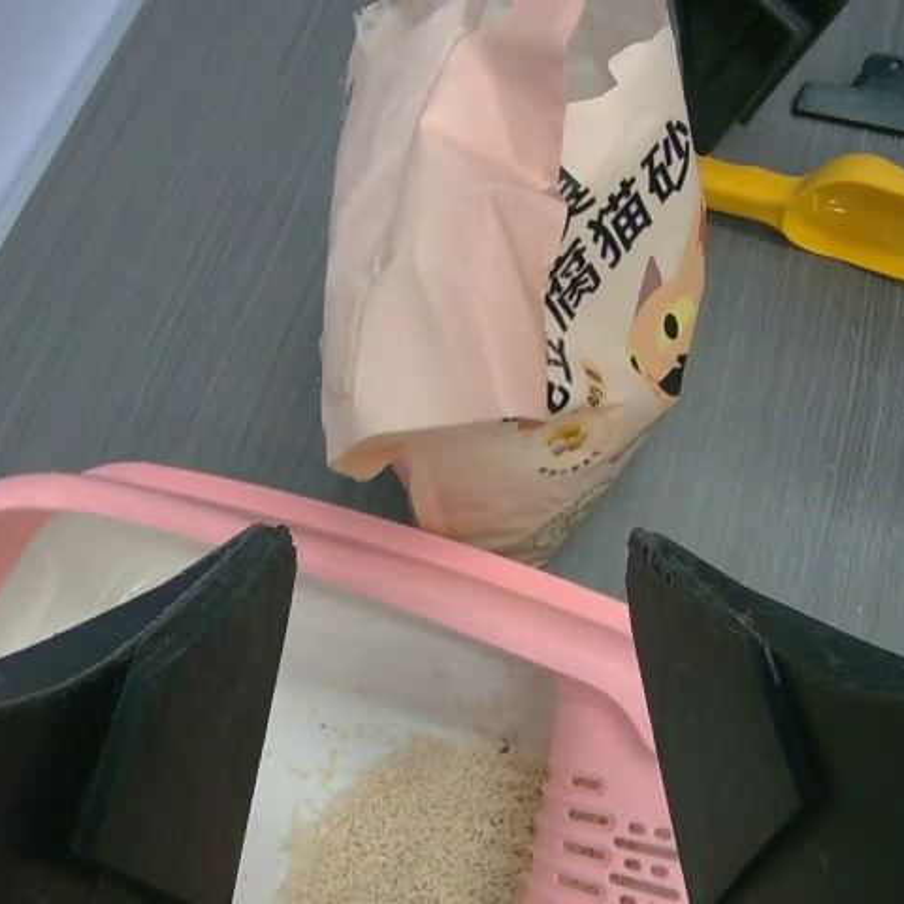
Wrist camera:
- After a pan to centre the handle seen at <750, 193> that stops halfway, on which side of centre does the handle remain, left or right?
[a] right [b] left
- a
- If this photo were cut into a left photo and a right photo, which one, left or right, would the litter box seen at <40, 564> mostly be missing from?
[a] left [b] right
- b
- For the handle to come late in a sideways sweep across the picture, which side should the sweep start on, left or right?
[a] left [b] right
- a
